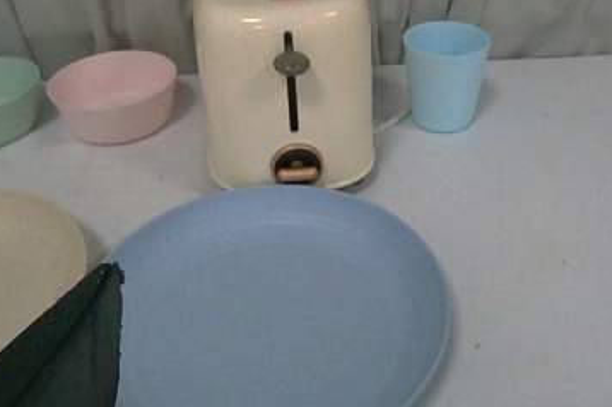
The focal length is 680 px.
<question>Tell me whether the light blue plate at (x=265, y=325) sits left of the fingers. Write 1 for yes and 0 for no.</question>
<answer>1</answer>
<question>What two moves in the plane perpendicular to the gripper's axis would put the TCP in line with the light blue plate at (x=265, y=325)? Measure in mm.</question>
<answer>Left by 41 millimeters, then down by 262 millimeters.</answer>
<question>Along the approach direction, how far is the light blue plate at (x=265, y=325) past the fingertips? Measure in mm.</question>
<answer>Roughly 230 millimeters.</answer>
